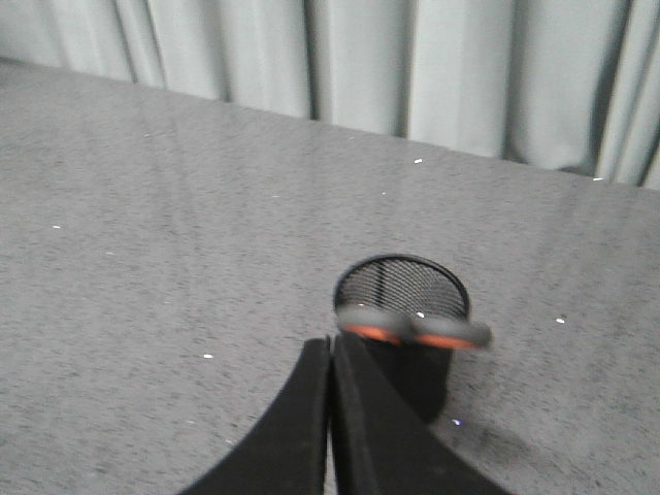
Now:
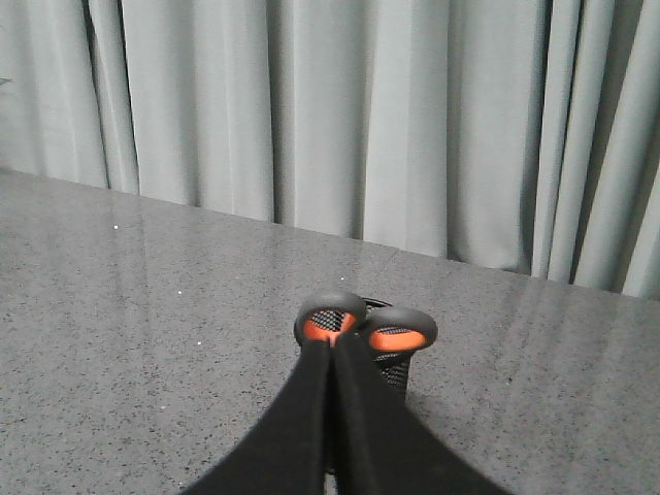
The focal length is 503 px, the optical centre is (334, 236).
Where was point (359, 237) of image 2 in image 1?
[404, 134]
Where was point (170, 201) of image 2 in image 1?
[199, 96]
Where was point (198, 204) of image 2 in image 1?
[229, 98]
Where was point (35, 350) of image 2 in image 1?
[85, 291]
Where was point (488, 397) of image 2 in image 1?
[538, 338]
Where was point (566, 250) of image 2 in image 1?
[641, 148]
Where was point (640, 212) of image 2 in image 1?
out of view
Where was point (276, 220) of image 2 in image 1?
[313, 114]
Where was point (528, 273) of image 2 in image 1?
[594, 173]
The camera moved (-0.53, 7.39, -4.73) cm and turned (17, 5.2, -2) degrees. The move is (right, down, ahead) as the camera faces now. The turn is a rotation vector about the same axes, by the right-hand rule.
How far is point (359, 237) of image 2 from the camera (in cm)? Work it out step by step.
Match in image 1: (404, 134)
Lens distortion: small
Corrected for the turn = (404, 134) rotated by (-17, -5.2, 2) degrees = (358, 287)
Parallax in y = 287 - 237 = 50 px
Pixels from centre = 287 - 236 = 51 px
Depth = (focal length · move down - pixels from centre · move ahead) / parallax = (503 · 7.39 - 51 · (-4.73)) / 50 = (3717.17 - (-241.23)) / 50 = 3958.4 / 50 = 79.2 cm
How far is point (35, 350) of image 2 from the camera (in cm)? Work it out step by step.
Match in image 1: (85, 291)
Lens distortion: small
Corrected for the turn = (85, 291) rotated by (-17, -5.2, 2) degrees = (-3, 449)
Parallax in y = 449 - 350 = 99 px
Pixels from centre = 449 - 236 = 213 px
Depth = (focal length · move down - pixels from centre · move ahead) / parallax = (503 · 7.39 - 213 · (-4.73)) / 99 = (3717.17 - (-1007.49)) / 99 = 4724.66 / 99 = 47.7 cm
